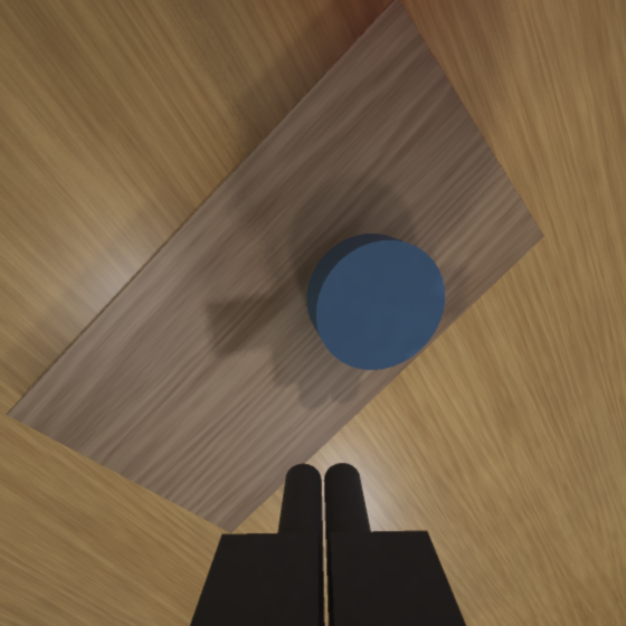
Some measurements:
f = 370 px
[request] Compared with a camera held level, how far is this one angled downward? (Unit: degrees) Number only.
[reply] 67
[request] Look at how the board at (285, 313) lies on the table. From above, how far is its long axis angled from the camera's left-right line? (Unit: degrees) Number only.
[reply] 44
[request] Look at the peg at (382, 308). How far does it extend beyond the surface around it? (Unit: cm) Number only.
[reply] 1.5
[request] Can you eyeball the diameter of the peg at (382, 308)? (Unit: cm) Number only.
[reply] 4.6
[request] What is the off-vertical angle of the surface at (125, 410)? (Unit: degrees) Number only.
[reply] 90
